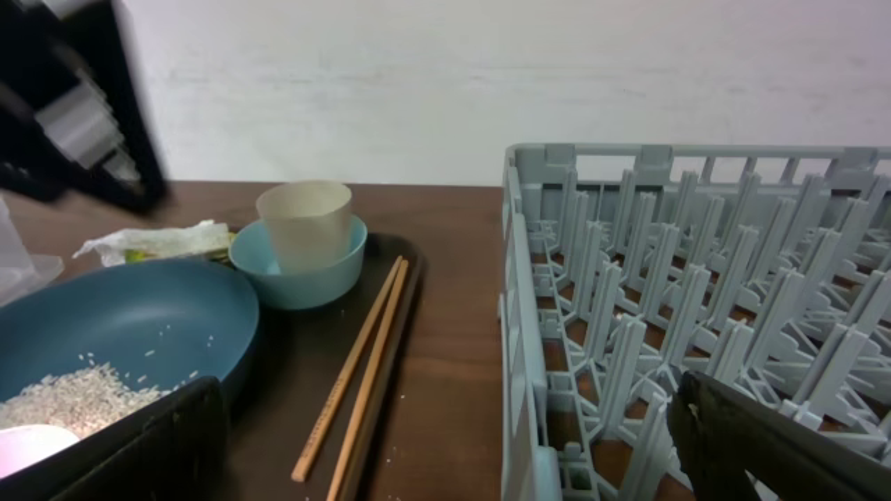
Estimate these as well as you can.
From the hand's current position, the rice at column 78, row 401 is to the left.
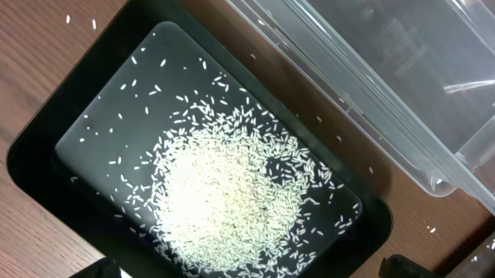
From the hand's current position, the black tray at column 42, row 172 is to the left.
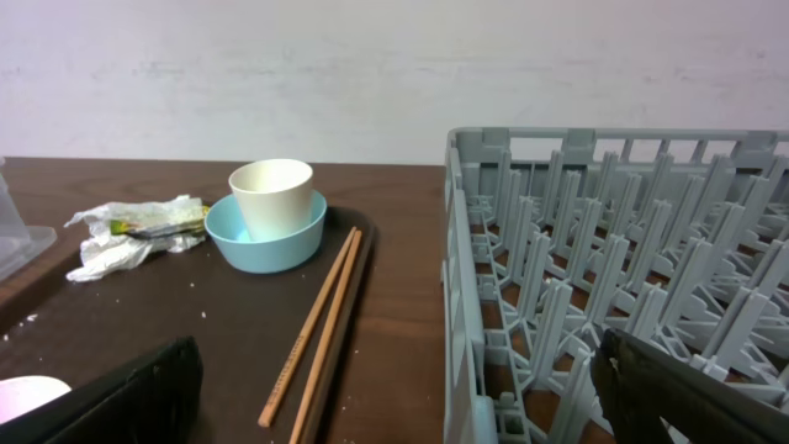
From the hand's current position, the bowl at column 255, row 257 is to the left.
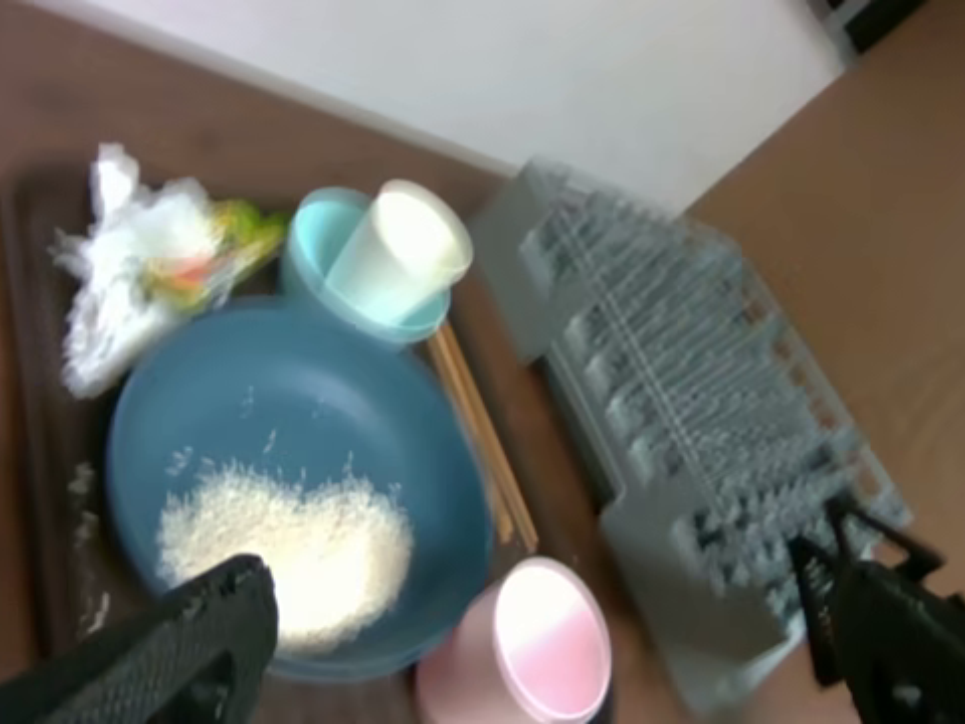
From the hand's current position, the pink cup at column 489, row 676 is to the left.
